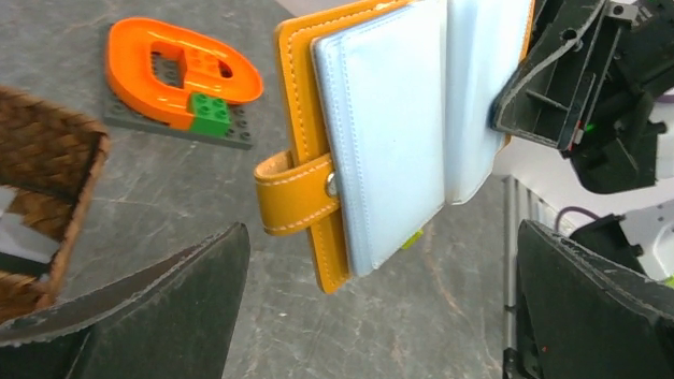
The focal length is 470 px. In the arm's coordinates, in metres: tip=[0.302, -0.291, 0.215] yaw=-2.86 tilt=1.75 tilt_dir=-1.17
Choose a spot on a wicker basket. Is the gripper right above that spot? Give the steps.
Wicker basket: pixel (5, 139)
Spot straight below the gripper: below the image
Offset right in the image: about -0.161 m
Offset up in the image: about 0.117 m
Image right, in the arm's axes = (cos(yaw), sin(yaw)) = (cos(-2.86), sin(-2.86)) = (-0.961, -0.278)
Image up, in the arm's axes = (-sin(yaw), cos(yaw)) = (0.278, -0.961)
Move = offset right * image right + offset up * image up = -0.161 * (-0.961, -0.278) + 0.117 * (0.278, -0.961) = (0.187, -0.068) m
Target = tip + move = (0.302, -0.291) + (0.187, -0.068) = (0.489, -0.359) m
Length of the move = sqrt(0.187^2 + (-0.068)^2) = 0.199 m
Lined up (within 0.02 m)? 0.199 >= 0.02, so no
